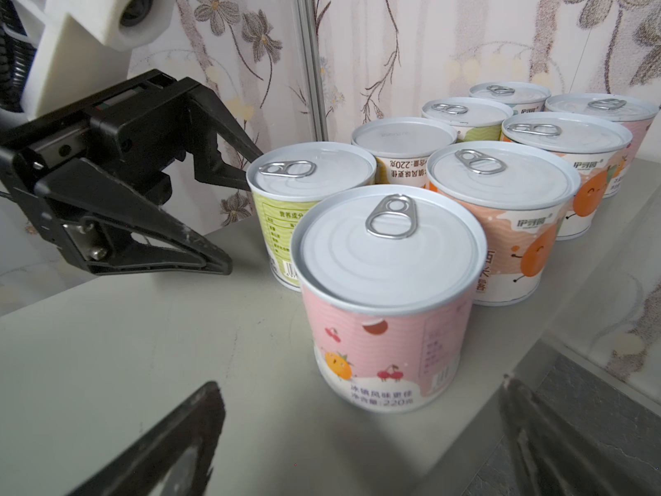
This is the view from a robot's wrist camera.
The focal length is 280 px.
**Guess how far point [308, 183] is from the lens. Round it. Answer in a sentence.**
The estimated depth of point [308, 183] from the camera is 16 cm.

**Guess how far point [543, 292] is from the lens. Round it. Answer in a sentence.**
The estimated depth of point [543, 292] from the camera is 15 cm.

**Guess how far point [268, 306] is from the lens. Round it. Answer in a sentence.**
The estimated depth of point [268, 306] from the camera is 17 cm.

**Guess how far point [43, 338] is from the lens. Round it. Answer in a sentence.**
The estimated depth of point [43, 338] from the camera is 18 cm.

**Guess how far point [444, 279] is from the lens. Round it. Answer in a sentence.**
The estimated depth of point [444, 279] from the camera is 9 cm.

